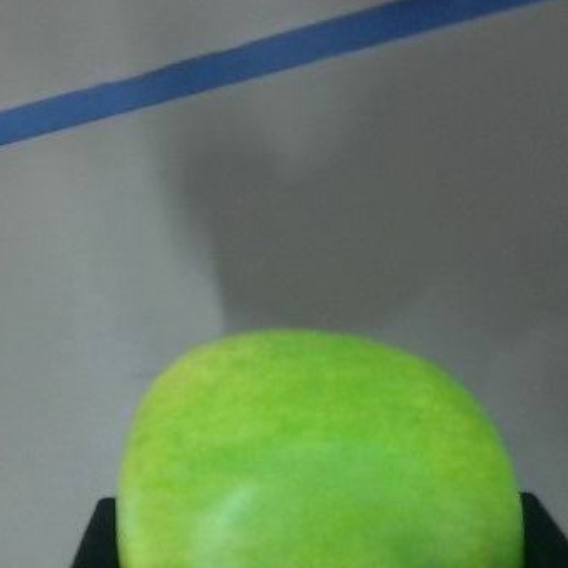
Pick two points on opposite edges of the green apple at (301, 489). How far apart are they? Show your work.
True size: about 6.8 cm
Edges: (119, 489), (517, 489)
Apparent size = 517 - 119 = 398 px
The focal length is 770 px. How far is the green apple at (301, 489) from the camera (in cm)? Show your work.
Depth = focal length * true size / apparent size = 770 * 6.8 / 398 = 13.2 cm
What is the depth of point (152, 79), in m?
0.220
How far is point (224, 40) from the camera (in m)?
0.215
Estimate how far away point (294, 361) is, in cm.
13.9
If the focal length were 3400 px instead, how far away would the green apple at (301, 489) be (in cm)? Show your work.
Depth = focal length * true size / apparent size = 3400 * 6.8 / 398 = 58.1 cm
